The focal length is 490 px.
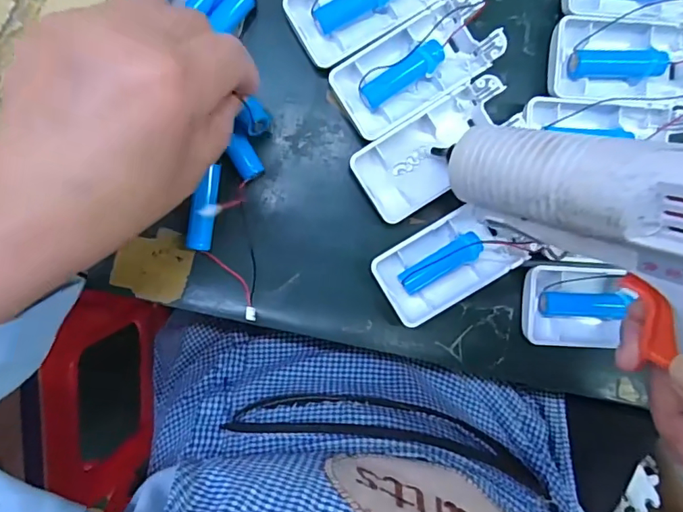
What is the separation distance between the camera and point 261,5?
0.274 m

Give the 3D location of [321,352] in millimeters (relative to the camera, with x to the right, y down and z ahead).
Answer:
(-17, 78, 396)

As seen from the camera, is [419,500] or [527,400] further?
[527,400]

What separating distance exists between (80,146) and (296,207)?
135mm

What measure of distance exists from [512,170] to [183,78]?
139mm

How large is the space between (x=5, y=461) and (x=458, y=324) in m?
0.451

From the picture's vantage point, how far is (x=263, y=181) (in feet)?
0.912

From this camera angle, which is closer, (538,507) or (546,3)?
(546,3)

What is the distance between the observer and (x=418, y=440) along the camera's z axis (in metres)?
0.332

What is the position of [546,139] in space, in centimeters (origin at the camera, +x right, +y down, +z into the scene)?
(8.5, -4.9, 20.9)

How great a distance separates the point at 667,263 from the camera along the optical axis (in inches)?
7.31

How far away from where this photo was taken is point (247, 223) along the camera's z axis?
279 mm

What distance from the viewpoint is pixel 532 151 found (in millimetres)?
210

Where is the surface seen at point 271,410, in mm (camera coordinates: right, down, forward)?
(-51, 111, 347)

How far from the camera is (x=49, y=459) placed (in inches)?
21.93

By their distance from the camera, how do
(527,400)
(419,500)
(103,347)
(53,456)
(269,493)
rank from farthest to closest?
(103,347), (53,456), (527,400), (419,500), (269,493)

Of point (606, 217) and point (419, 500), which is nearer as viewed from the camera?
point (606, 217)

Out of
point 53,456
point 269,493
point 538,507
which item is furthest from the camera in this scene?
point 53,456

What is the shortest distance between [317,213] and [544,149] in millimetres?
126

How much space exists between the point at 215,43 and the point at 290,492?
19.8 centimetres

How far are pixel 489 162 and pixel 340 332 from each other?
0.127 m

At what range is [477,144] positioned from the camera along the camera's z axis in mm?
230

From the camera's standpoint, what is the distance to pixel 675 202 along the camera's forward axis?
0.171 meters
